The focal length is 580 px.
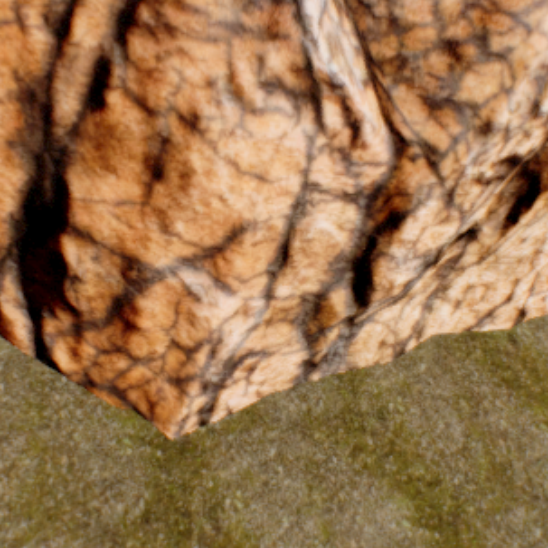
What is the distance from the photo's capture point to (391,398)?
31.5 feet

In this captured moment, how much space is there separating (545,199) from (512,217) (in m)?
0.52

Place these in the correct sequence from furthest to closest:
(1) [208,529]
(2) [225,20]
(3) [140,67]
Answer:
(1) [208,529] > (3) [140,67] > (2) [225,20]

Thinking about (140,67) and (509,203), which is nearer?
(140,67)

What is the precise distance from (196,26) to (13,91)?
253 cm

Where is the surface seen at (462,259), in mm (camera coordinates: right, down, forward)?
(2913, -232, 8883)

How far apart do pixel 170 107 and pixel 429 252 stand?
12.9 feet

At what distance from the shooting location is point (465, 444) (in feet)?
31.0

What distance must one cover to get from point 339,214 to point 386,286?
1350 mm

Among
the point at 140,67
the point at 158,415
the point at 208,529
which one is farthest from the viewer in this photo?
the point at 158,415

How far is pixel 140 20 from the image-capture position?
252 inches

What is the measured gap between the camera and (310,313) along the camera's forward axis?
849cm

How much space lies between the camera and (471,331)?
10508 millimetres

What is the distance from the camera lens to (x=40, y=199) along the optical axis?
7.65 meters

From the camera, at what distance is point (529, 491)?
921 centimetres

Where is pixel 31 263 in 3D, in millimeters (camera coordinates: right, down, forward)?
(-3381, -161, 8155)

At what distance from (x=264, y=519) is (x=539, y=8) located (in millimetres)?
7535

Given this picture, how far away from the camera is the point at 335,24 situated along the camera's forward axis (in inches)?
271

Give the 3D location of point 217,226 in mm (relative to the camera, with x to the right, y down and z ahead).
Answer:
(-702, -602, 7323)

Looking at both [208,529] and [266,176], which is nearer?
[266,176]

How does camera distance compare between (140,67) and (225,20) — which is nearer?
(225,20)

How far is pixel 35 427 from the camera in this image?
27.7 ft

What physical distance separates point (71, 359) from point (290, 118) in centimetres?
488
